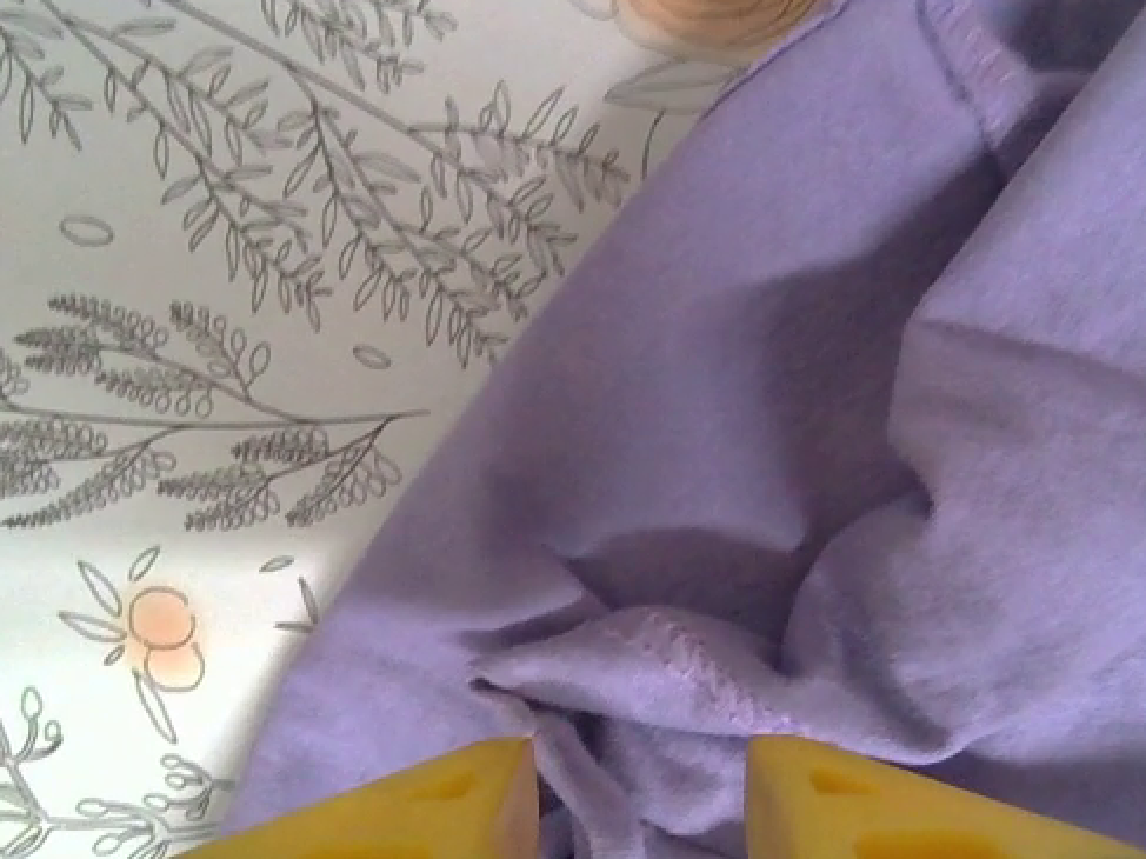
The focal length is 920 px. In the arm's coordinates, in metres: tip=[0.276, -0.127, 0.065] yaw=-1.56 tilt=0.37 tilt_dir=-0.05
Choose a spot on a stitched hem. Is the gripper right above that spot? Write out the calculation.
Stitched hem: at (664, 648)
Spot straight below the gripper: (634, 669)
Gap right in the image ~ 0.004 m
Gap up in the image ~ 0.003 m
Image right, in the arm's axes = (cos(yaw), sin(yaw)) = (cos(-1.56), sin(-1.56)) = (0.011, -1.000)
Image up, in the arm's axes = (-sin(yaw), cos(yaw)) = (1.000, 0.011)
Move = gap right * image right + gap up * image up = 0.004 * (0.011, -1.000) + 0.003 * (1.000, 0.011) = (0.003, -0.004) m
Target = tip + move = (0.276, -0.127) + (0.003, -0.004) = (0.279, -0.131) m
Distance to move = sqrt(0.003**2 + (-0.004)**2) = 0.005 m
Lined up (within 0.02 m)? 0.005 < 0.02, so yes
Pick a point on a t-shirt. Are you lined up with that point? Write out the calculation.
T-shirt: at (1041, 420)
Spot straight below the gripper: (634, 669)
Gap right in the image ~ 0.050 m
Gap up in the image ~ 0.034 m
Image right, in the arm's axes = (cos(yaw), sin(yaw)) = (cos(-1.56), sin(-1.56)) = (0.011, -1.000)
Image up, in the arm's axes = (-sin(yaw), cos(yaw)) = (1.000, 0.011)
Move = gap right * image right + gap up * image up = 0.050 * (0.011, -1.000) + 0.034 * (1.000, 0.011) = (0.035, -0.050) m
Target = tip + move = (0.276, -0.127) + (0.035, -0.050) = (0.311, -0.177) m
Distance to move = sqrt(0.035**2 + (-0.050)**2) = 0.061 m
Lined up (within 0.02 m)? 0.061 >= 0.02, so no
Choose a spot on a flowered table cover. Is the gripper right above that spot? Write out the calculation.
Flowered table cover: at (123, 229)
Spot straight below the gripper: (634, 669)
Gap right in the image ~ -0.076 m
Gap up in the image ~ 0.065 m
Image right, in the arm's axes = (cos(yaw), sin(yaw)) = (cos(-1.56), sin(-1.56)) = (0.011, -1.000)
Image up, in the arm's axes = (-sin(yaw), cos(yaw)) = (1.000, 0.011)
Move = gap right * image right + gap up * image up = -0.076 * (0.011, -1.000) + 0.065 * (1.000, 0.011) = (0.064, 0.077) m
Target = tip + move = (0.276, -0.127) + (0.064, 0.077) = (0.340, -0.050) m
Distance to move = sqrt(0.064**2 + 0.077**2) = 0.100 m
Lined up (within 0.02 m)? 0.100 >= 0.02, so no
